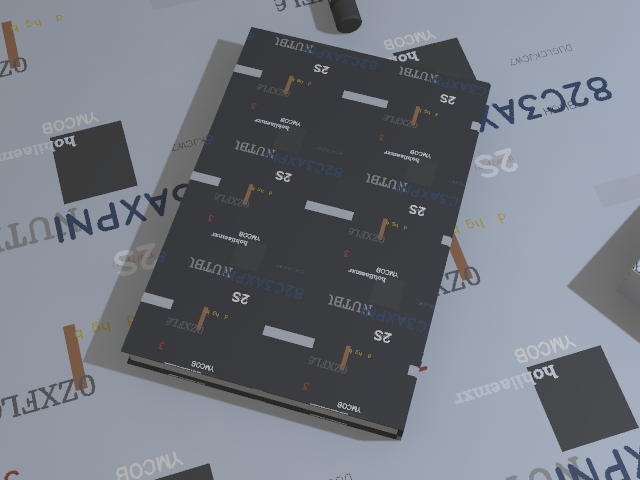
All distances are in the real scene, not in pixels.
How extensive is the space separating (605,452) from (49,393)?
0.257m

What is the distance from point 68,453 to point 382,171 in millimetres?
201

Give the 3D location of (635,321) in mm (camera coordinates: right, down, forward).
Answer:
(153, 40, 465)

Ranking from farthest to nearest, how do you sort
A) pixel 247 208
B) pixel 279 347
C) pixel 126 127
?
pixel 126 127 > pixel 247 208 > pixel 279 347

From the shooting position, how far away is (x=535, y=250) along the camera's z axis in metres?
0.482

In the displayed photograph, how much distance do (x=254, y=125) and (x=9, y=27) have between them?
0.532 ft

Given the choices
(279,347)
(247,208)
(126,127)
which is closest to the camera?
(279,347)

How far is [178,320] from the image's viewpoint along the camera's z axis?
1.459ft

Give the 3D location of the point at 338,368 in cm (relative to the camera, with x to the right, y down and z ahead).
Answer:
(0.8, 5.8, 43.5)

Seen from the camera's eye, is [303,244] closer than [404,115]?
Yes

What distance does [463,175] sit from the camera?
481 mm

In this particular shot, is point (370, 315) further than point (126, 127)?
No

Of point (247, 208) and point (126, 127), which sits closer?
point (247, 208)

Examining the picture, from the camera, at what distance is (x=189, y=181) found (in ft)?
1.568

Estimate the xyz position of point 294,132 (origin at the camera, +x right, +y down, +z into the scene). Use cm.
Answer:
(-1.3, -5.5, 49.2)

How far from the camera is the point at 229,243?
1.518ft

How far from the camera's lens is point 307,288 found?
1.484 feet

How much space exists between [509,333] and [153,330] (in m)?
0.169

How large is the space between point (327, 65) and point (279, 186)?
7.8 centimetres

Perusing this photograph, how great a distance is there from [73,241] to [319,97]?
5.75 inches

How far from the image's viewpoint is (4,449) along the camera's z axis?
0.434 meters

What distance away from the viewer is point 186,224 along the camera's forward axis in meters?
0.467

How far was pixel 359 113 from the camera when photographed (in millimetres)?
497
